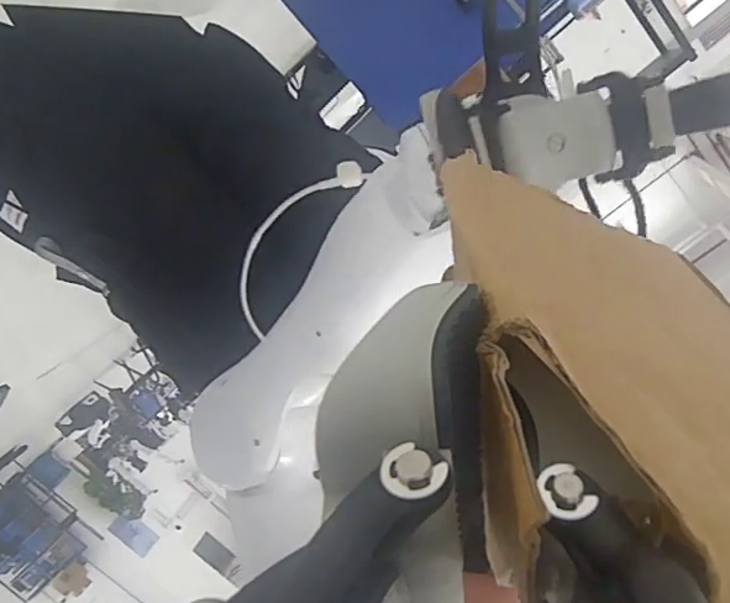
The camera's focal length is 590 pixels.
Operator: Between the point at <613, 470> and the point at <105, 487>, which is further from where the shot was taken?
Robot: point at <105, 487>
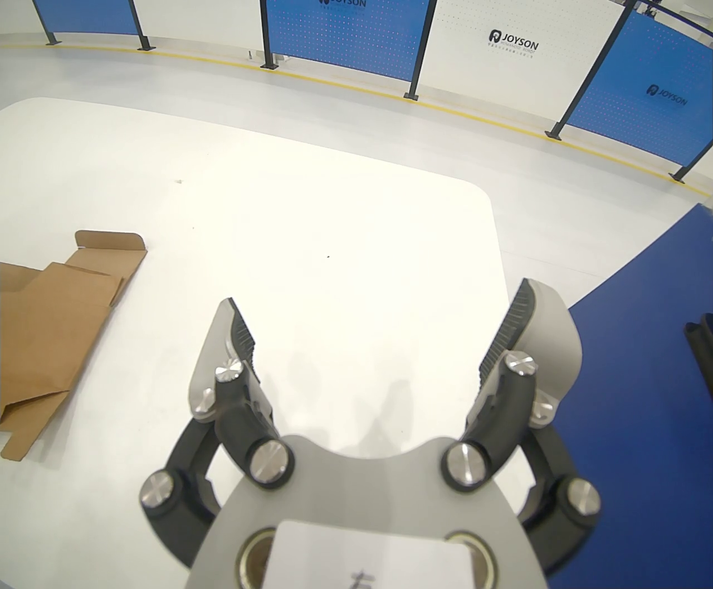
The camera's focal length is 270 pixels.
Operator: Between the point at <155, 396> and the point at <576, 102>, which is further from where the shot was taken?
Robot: point at <576, 102>
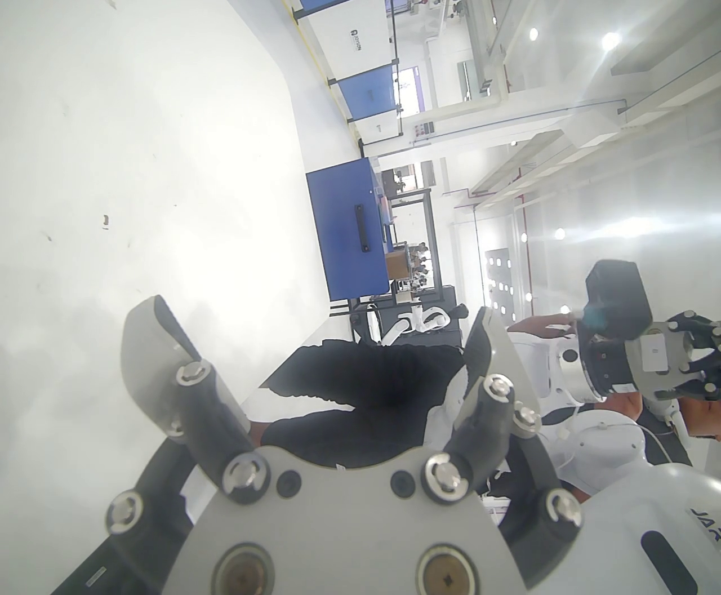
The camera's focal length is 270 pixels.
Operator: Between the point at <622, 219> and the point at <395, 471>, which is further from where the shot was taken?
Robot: point at <622, 219>
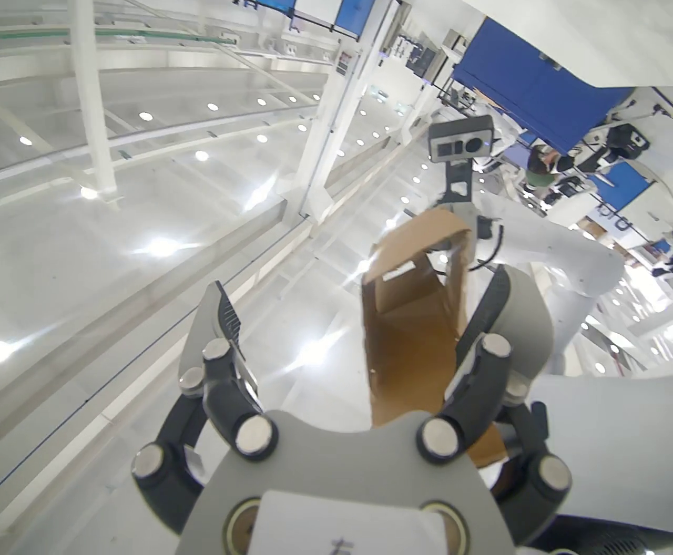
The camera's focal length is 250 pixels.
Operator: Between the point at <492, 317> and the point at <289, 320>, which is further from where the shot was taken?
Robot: point at <289, 320>
